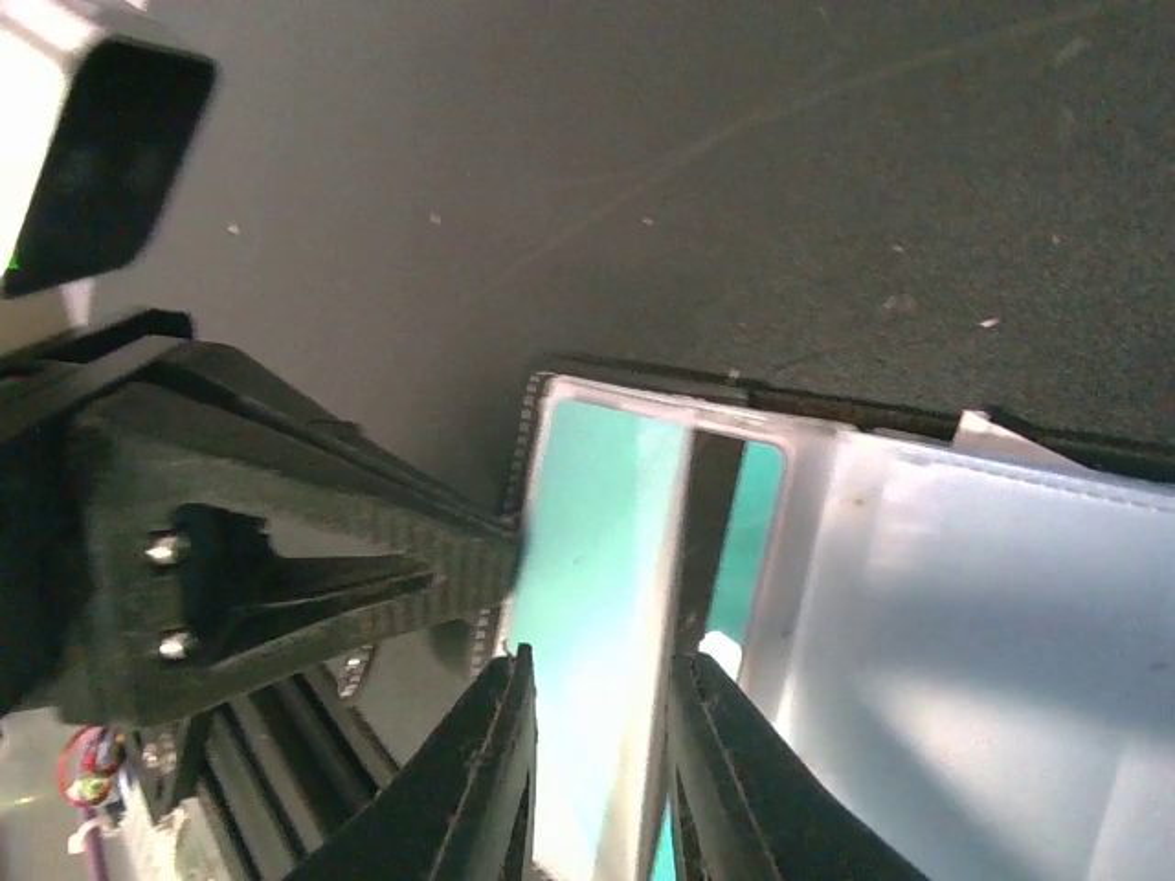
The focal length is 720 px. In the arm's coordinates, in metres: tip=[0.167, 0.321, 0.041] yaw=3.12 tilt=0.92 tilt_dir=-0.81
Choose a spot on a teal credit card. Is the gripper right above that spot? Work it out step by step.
Teal credit card: at (650, 509)
Going straight down, the gripper lands at: (738, 662)
Error right in the image ≈ -0.013 m
Error up in the image ≈ 0.026 m
Image right, in the arm's axes = (cos(yaw), sin(yaw)) = (cos(3.12), sin(3.12)) = (-1.000, 0.022)
Image up, in the arm's axes = (-sin(yaw), cos(yaw)) = (-0.022, -1.000)
Move = error right · image right + error up · image up = -0.013 · (-1.000, 0.022) + 0.026 · (-0.022, -1.000) = (0.012, -0.026) m
Target = tip + move = (0.167, 0.321) + (0.012, -0.026) = (0.179, 0.295) m
Length of the move = √(0.012² + (-0.026)²) = 0.029 m
Lined up (within 0.02 m)? 0.029 ≥ 0.02, so no
